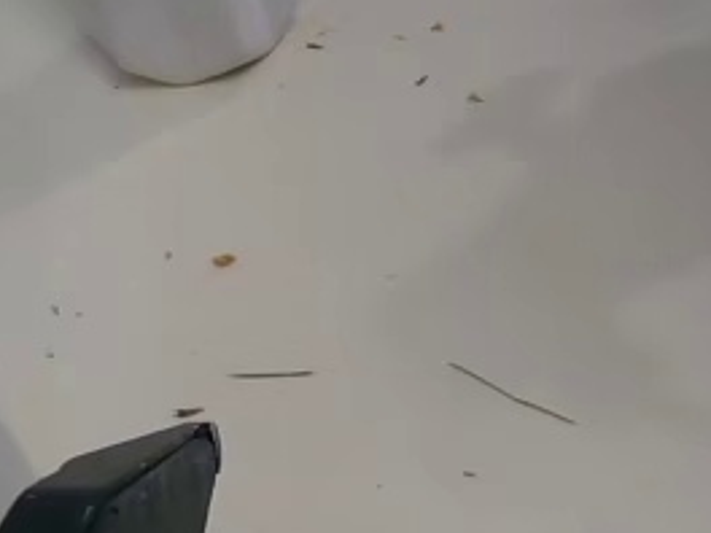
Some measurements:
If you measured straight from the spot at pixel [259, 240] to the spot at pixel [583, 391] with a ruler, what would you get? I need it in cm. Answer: Somewhere around 11.9 cm.
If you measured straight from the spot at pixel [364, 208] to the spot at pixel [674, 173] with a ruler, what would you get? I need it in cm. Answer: Somewhere around 10.2 cm.
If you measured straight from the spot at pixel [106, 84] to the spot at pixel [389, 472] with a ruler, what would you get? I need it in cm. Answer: Somewhere around 21.4 cm.
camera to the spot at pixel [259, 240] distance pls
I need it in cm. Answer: It's 34.8 cm away.
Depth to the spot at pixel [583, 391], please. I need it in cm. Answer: Maybe 28.6 cm.
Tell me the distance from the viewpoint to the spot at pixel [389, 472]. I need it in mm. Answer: 277 mm, roughly.
